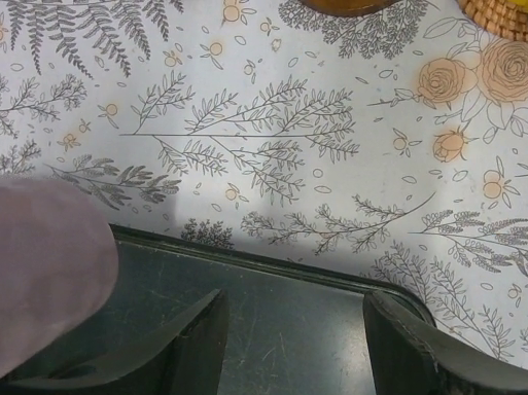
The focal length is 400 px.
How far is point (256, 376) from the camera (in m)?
0.30
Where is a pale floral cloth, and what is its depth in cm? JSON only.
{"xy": [402, 146], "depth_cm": 25.4}
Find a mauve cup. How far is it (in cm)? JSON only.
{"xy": [41, 255], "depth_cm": 16.9}
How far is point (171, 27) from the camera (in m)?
0.27
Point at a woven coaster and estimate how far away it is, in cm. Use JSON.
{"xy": [496, 15], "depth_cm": 22.9}
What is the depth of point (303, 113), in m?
0.26
